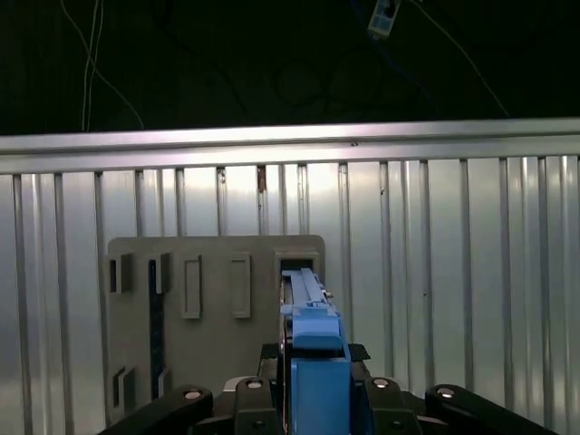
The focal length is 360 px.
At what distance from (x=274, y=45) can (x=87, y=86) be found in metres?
0.637

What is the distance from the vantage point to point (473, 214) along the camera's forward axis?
356 millimetres

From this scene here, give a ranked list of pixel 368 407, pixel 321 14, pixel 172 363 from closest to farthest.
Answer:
pixel 368 407 < pixel 172 363 < pixel 321 14

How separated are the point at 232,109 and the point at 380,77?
50.3cm

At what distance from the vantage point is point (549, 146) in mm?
354

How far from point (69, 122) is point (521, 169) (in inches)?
51.42

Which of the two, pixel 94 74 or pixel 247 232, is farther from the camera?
pixel 94 74

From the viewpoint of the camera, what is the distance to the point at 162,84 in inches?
46.83

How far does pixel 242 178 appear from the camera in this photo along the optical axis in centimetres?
35.2

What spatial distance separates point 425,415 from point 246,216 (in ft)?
0.873

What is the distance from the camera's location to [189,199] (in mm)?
352

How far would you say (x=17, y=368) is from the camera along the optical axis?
1.155 feet

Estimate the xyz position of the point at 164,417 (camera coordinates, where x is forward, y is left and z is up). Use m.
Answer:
(0.094, 0.033, -0.052)

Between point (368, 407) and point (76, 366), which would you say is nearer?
point (368, 407)

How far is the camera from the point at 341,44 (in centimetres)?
118.6

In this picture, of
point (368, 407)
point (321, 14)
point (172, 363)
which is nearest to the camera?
point (368, 407)

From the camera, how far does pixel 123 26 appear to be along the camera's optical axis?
3.884 feet

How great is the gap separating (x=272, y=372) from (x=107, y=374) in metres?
0.302

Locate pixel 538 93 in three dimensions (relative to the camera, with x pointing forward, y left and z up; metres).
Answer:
(1.204, -0.849, 0.433)

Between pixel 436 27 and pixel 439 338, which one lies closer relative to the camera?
pixel 439 338

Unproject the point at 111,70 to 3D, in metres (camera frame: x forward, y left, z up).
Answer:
(1.187, 0.586, 0.504)

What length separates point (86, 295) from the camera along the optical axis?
35.2 centimetres

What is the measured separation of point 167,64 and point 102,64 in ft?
0.707
